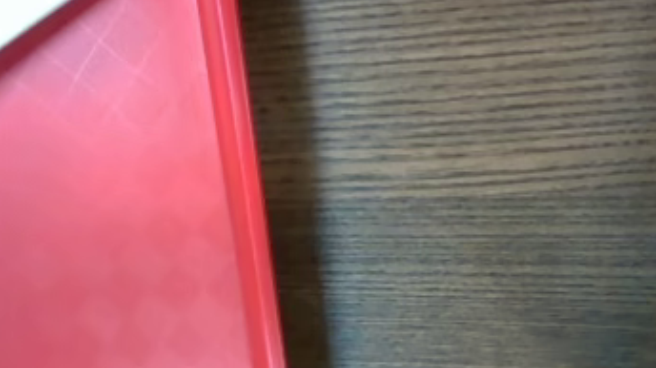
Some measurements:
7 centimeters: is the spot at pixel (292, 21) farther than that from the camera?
yes
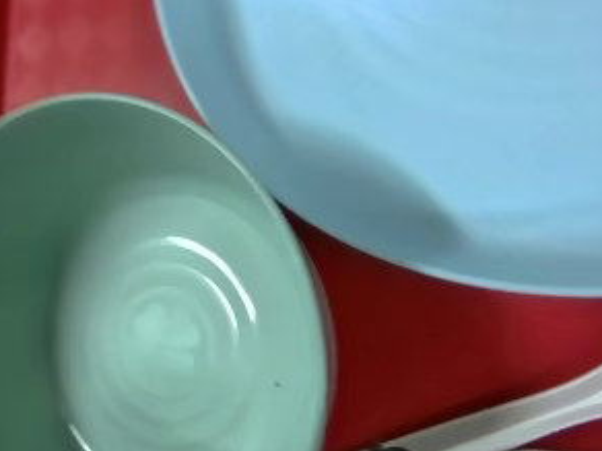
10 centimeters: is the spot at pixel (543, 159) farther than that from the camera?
yes
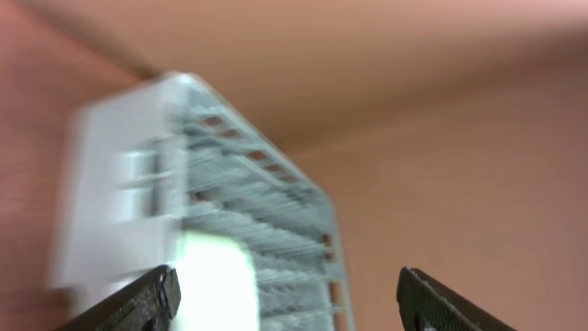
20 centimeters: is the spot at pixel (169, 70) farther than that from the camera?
yes
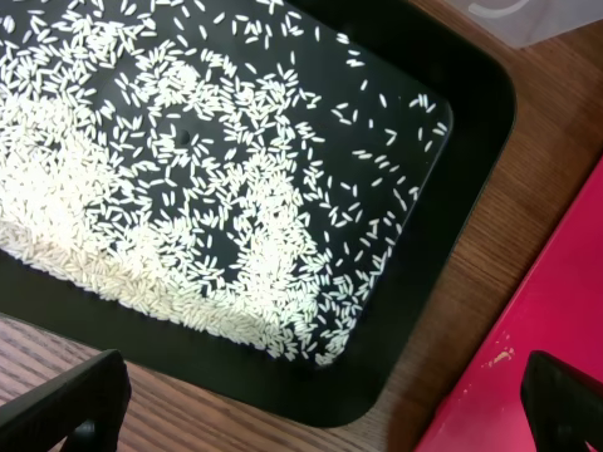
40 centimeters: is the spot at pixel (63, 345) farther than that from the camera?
no
